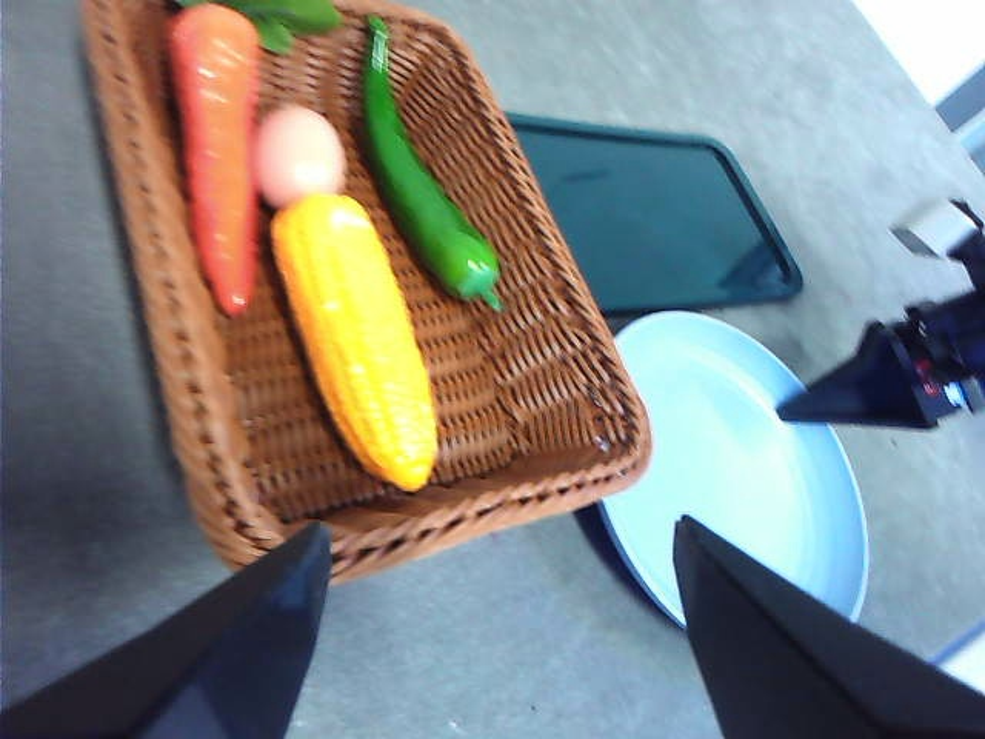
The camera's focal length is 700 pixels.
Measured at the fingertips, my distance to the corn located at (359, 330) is 179 millimeters.
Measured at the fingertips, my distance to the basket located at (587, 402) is 218 millimeters.
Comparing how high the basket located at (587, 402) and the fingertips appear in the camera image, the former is higher.
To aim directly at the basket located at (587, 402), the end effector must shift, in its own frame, down.
